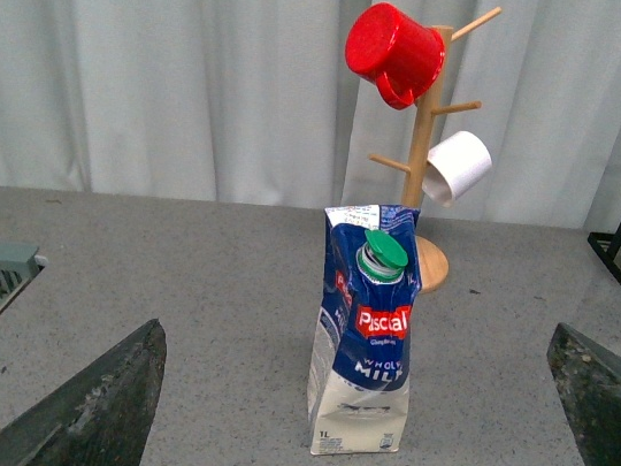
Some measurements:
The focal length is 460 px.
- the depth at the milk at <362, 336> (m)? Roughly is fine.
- Around 0.28 m.
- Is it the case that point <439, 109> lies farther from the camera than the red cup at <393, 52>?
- Yes.
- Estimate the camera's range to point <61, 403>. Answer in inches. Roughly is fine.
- Around 3 in.
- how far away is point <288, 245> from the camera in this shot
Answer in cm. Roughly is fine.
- Around 64 cm.
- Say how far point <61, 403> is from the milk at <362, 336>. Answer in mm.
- Around 227 mm.
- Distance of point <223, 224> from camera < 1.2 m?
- Yes.
